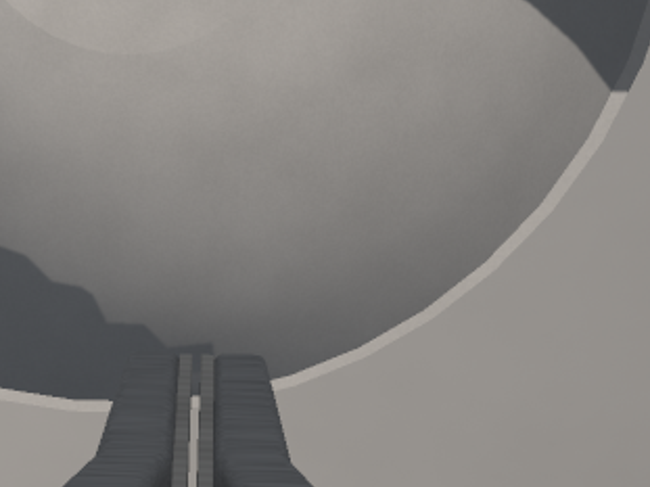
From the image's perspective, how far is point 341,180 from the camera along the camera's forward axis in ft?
0.779

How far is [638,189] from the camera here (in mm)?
292

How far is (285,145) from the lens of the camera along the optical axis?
24.3 cm

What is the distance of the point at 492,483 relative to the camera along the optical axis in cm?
34.2

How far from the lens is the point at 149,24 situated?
0.782 ft

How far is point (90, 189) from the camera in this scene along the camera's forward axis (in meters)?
0.239

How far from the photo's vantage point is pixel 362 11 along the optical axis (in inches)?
9.34

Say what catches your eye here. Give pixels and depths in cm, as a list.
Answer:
- bowl (113,120): 24.4 cm
